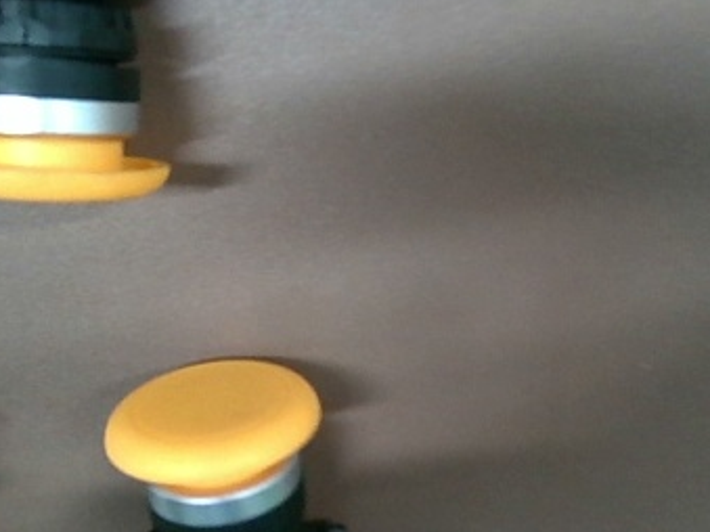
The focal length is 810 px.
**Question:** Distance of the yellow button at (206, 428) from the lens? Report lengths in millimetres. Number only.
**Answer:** 140

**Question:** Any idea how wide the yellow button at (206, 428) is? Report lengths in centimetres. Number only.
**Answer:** 3.7

